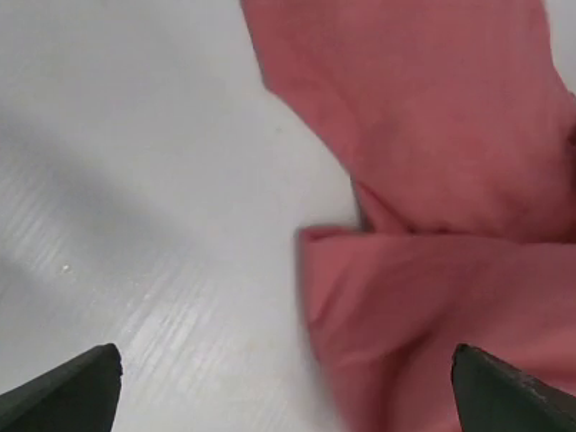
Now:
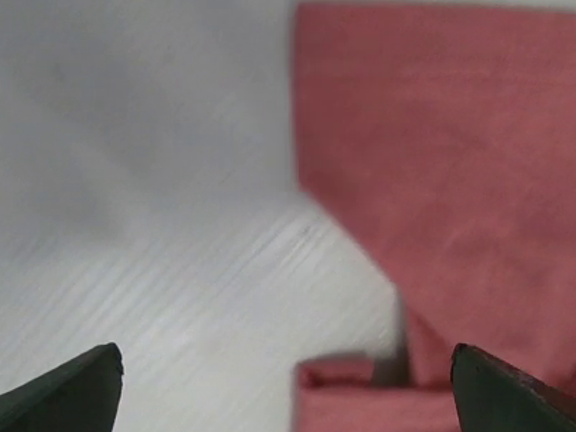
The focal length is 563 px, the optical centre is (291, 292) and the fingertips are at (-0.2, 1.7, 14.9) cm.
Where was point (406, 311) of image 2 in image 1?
[358, 183]
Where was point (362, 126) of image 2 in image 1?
[302, 43]
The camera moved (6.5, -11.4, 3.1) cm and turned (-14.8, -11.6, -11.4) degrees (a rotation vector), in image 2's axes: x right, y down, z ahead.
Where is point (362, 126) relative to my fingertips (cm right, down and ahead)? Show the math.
In image 1: (302, 43)
Lens distortion: small
Corrected for the turn = (302, 43) rotated by (14.8, 11.6, 11.4) degrees = (507, -150)
Shift in y = -150 - 126 = -276 px
Pixels from centre = -150 - 292 = -442 px
Depth = (focal length · move down - pixels from centre · move ahead) / shift = (563 · (-11.4) - (-442) · 3.1) / (-276) = (-6418.2 - (-1370.2)) / (-276) = -5048 / (-276) = 18.3 cm
Right of the camera = (x - centre x) · depth / focal length = (362 - 291) · 18.3 / 563 = 2.3 cm
Down from the camera = (y - centre y) · depth / focal length = (126 - 292) · 18.3 / 563 = -5.4 cm
Offset = (right, down, depth) - fingertips = (2.3, -5.4, 18.3) - (-0.2, 1.7, 14.9) = (2.5, -7.1, 3.4) cm
Is that point where the fingertips would close? no
